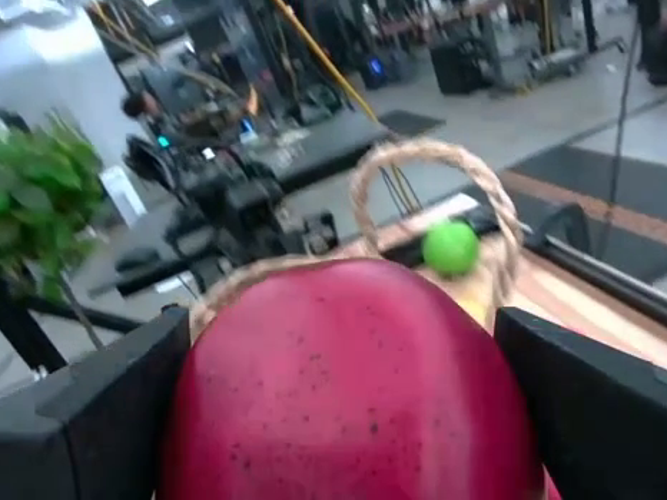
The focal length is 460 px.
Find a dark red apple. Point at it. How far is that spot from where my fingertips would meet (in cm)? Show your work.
Where the fingertips would meet: at (350, 324), depth: about 10.9 cm
Dark red apple: at (348, 398), depth: about 7.4 cm
Ahead = object depth - fingertip depth = 7.4 - 10.9 = -3.5 cm
Right of the fingertips: about -0.4 cm
Down from the fingertips: about 0.6 cm
Straight-line distance = sqrt(ahead^2 + right^2 + down^2) = sqrt((-3.5)^2 + (-0.4)^2 + 0.6^2) = 3.6 cm
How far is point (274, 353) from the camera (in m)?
0.080
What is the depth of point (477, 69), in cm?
466.7
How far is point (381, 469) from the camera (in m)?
0.069
